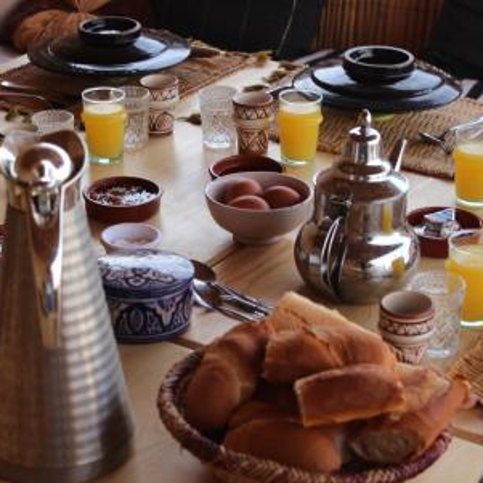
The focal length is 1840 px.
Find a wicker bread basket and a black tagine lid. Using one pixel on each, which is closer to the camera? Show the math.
Wicker bread basket: at (276, 472), depth: about 154.7 cm
Black tagine lid: at (379, 81), depth: about 250.0 cm
Compare the depths: 154.7 < 250.0
Closer: wicker bread basket
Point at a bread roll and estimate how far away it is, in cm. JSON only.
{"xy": [323, 352], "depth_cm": 159.7}
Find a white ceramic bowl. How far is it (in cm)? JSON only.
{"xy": [259, 219], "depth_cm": 205.3}
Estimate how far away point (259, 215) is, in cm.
205.0
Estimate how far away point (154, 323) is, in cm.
185.0
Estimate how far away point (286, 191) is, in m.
2.083
